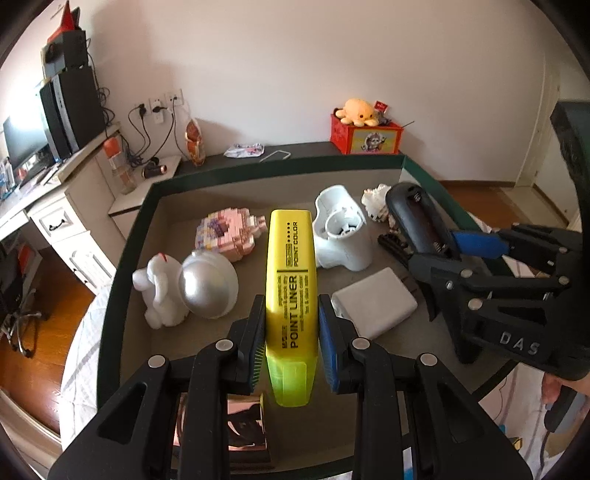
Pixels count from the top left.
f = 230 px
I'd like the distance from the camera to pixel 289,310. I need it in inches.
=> 4 in.
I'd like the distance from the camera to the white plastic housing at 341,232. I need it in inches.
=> 6 in.
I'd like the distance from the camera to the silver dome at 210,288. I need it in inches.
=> 5 in.
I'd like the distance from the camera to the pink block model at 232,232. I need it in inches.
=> 7 in.
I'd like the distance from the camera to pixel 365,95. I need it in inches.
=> 38 in.
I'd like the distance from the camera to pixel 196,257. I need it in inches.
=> 5 in.
